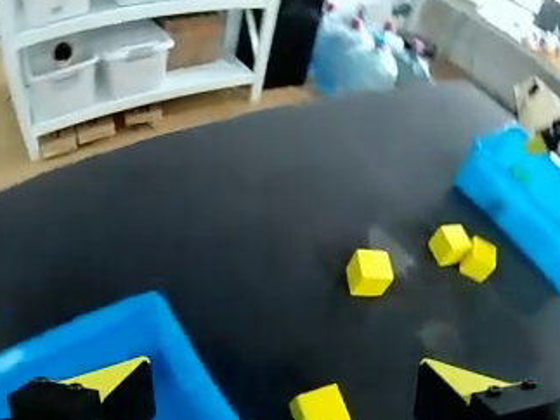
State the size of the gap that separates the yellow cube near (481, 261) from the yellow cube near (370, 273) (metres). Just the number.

0.10

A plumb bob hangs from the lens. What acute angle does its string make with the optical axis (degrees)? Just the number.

44

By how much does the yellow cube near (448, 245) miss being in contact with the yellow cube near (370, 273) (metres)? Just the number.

0.07

